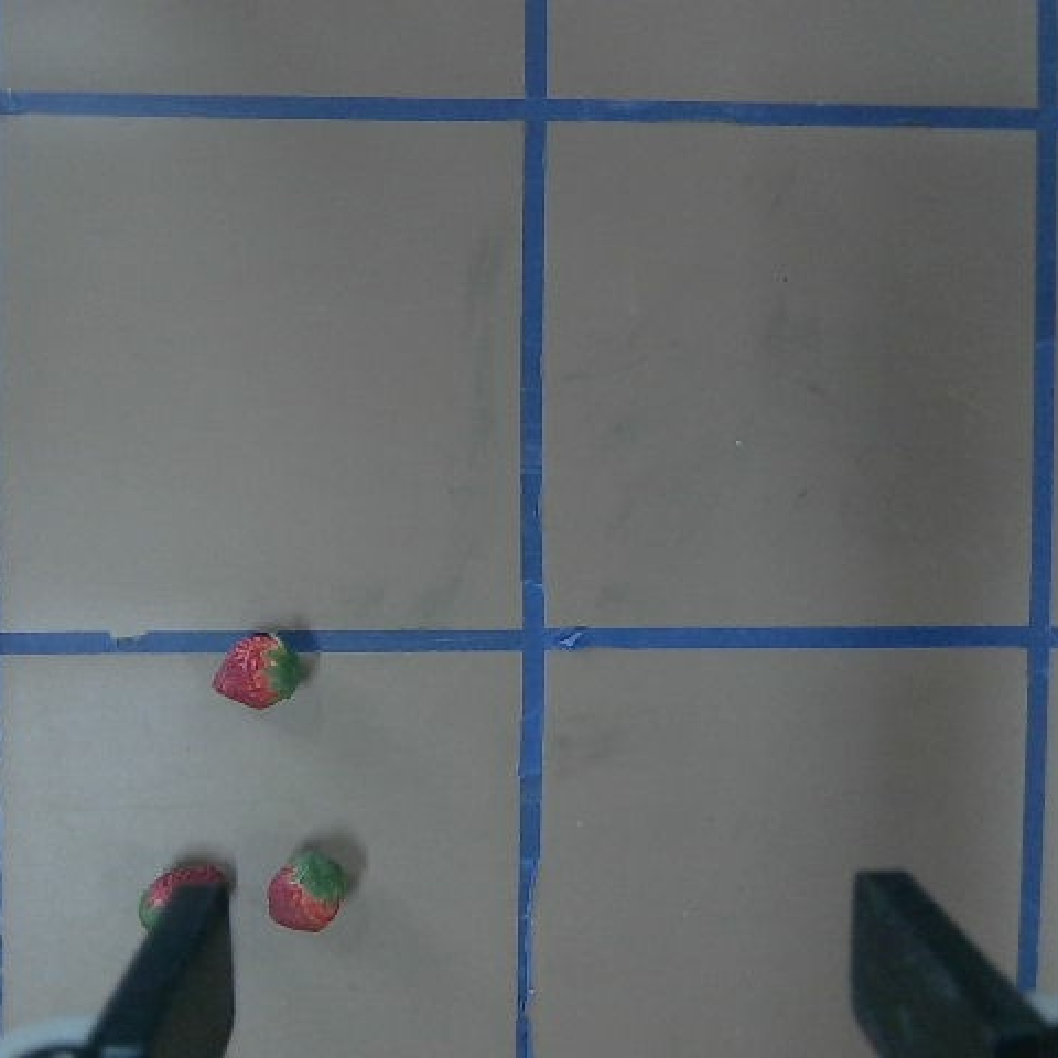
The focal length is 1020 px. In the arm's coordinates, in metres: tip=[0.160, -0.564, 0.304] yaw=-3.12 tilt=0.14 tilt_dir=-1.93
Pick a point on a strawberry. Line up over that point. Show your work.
Strawberry: pixel (261, 673)
Spot straight below the gripper: (458, 675)
Gap right in the picture: about -0.085 m
Gap up in the picture: about 0.006 m
Picture right, in the arm's axes = (cos(yaw), sin(yaw)) = (cos(-3.12), sin(-3.12)) = (-1.000, -0.022)
Picture up, in the arm's axes = (-sin(yaw), cos(yaw)) = (0.022, -1.000)
Move = gap right * picture right + gap up * picture up = -0.085 * (-1.000, -0.022) + 0.006 * (0.022, -1.000) = (0.085, -0.004) m
Target = tip + move = (0.160, -0.564) + (0.085, -0.004) = (0.245, -0.568) m
Length of the move = sqrt(0.085^2 + (-0.004)^2) = 0.085 m
Lined up already (within 0.02 m)? 0.085 >= 0.02, so no
